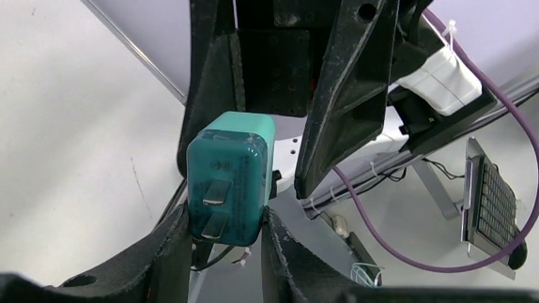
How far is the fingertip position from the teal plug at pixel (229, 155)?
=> Estimated at 3.5 centimetres.
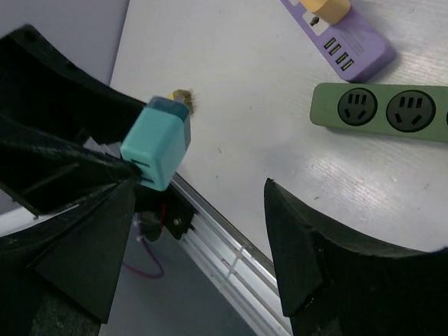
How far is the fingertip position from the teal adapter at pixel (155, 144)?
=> Estimated at 3.8 centimetres.
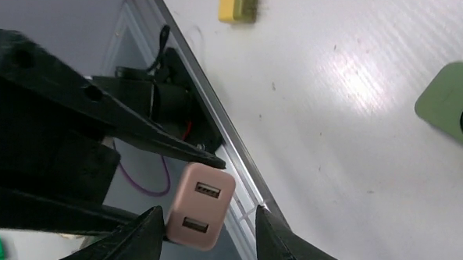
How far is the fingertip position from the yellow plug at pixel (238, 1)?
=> Estimated at 31.0 centimetres.
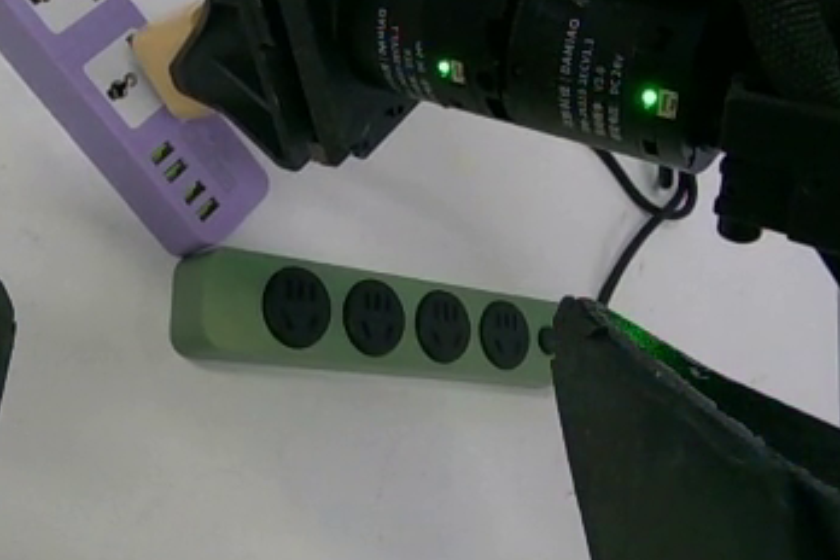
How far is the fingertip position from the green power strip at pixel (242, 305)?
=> Estimated at 26.6 centimetres.
